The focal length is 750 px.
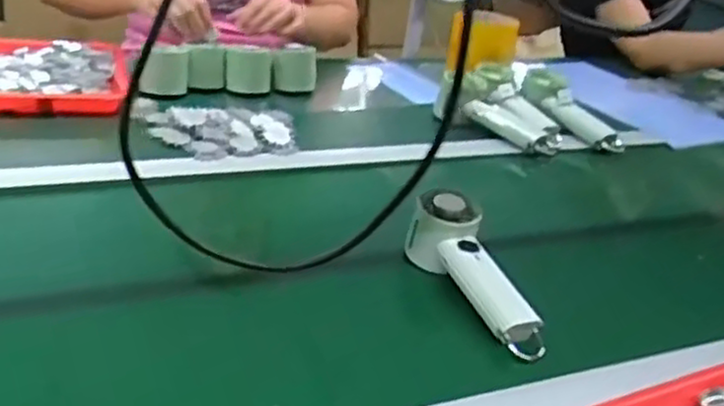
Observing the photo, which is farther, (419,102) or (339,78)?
(339,78)

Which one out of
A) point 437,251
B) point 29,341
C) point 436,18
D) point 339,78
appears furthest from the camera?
point 436,18

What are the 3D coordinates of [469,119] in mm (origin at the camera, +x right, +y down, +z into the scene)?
(156, -121, 1095)

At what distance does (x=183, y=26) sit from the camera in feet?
3.584

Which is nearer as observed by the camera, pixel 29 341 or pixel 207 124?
pixel 207 124

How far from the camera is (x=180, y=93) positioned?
1080 millimetres

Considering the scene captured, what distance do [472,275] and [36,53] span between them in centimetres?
76.2

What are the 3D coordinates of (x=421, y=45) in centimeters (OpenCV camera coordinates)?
(14.6, -38.6, 184.9)

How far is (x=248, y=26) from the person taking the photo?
44.75 inches

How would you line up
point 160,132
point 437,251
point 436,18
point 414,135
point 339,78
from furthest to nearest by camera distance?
point 436,18
point 339,78
point 414,135
point 160,132
point 437,251

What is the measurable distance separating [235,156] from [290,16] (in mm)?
313

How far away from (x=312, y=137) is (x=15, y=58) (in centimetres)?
58.5

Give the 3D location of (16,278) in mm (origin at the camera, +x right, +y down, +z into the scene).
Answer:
(-479, 104, 1043)

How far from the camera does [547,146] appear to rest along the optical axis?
1043 mm

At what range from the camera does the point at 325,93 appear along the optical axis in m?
1.479

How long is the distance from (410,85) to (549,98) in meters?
0.223

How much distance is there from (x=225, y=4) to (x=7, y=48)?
0.386 m

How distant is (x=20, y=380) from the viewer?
1.063 metres

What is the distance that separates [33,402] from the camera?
1.070 m

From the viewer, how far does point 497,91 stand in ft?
3.679

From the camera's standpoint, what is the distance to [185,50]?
3.475ft

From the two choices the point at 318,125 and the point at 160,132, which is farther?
the point at 318,125

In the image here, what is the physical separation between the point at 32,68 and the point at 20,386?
44.8 centimetres
